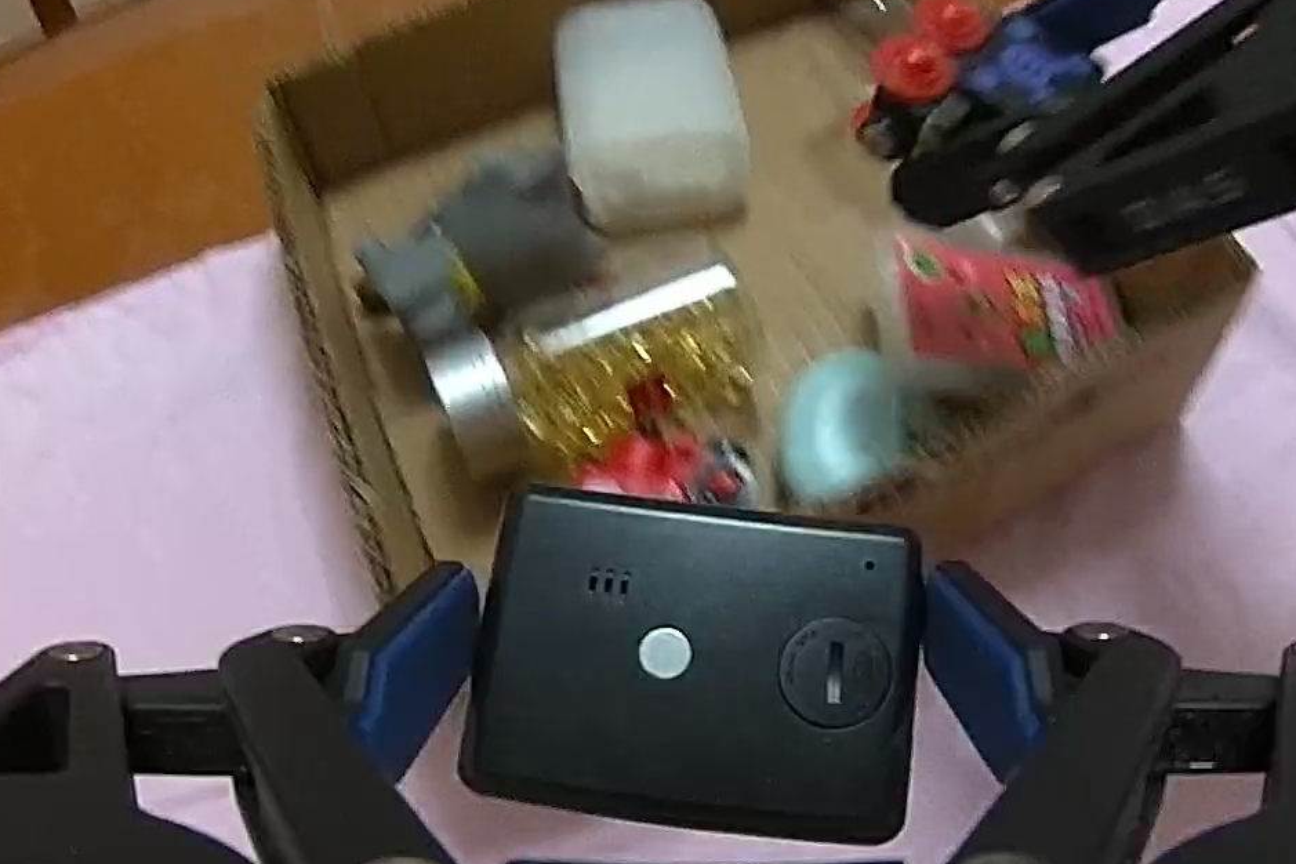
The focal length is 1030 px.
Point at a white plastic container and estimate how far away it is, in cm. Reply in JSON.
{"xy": [642, 68], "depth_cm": 36.1}
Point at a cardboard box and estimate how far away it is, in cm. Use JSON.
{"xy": [373, 130], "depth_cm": 38.5}
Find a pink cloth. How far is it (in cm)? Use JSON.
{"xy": [120, 472], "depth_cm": 33.0}
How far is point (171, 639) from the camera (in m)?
0.292
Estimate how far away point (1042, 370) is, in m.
0.298
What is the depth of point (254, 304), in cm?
37.3
